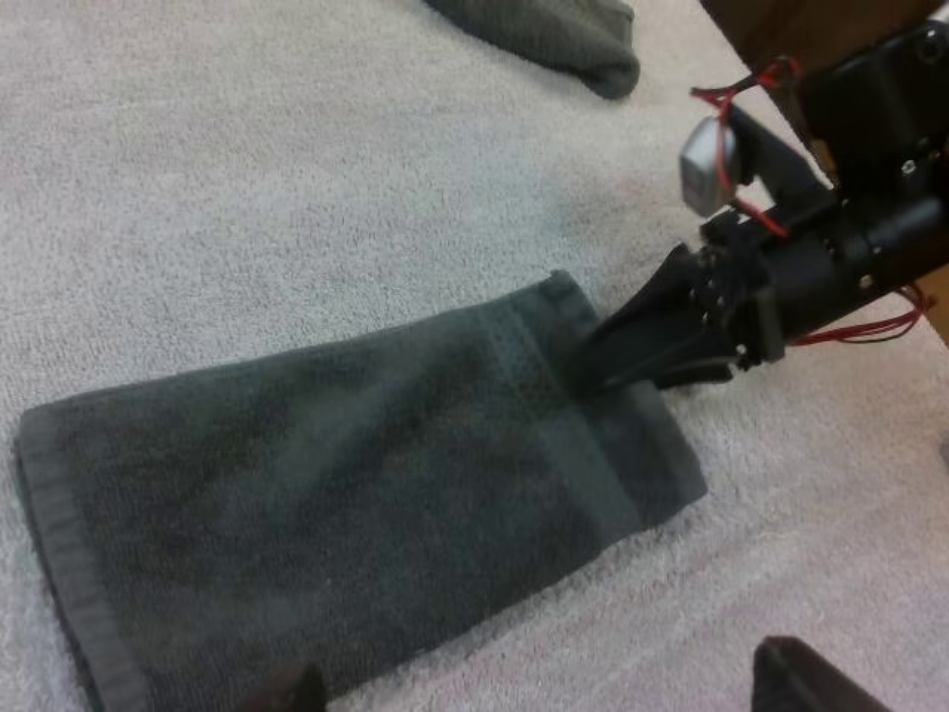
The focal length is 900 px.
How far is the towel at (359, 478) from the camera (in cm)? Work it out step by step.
Actual size ≈ 12.9 cm
Edge pixels: (325, 345), (405, 659)
Size in the image = √((405 - 325)² + (659 - 345)²) = 324 px
Distance = focal length · actual size / size in the image = 900 · 12.9 / 324 = 35.8 cm
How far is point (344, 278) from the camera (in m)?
0.396
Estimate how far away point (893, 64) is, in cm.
32.6
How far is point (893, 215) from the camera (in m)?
0.351
